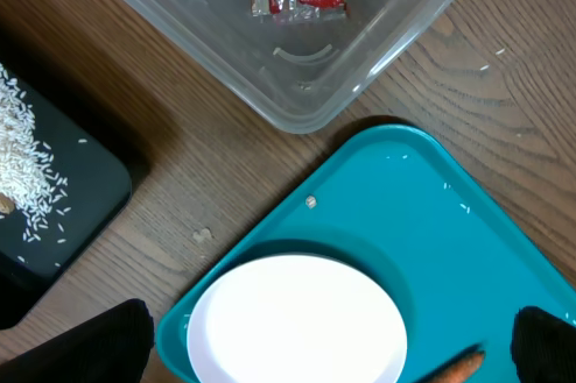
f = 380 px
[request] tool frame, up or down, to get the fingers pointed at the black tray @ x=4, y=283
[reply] For pointing at the black tray @ x=4, y=283, the required vertical shift in the gripper frame is down.
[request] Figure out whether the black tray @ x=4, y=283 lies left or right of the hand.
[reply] Relative to the gripper, the black tray @ x=4, y=283 is on the left.
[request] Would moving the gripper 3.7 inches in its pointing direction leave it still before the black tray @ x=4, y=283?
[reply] yep
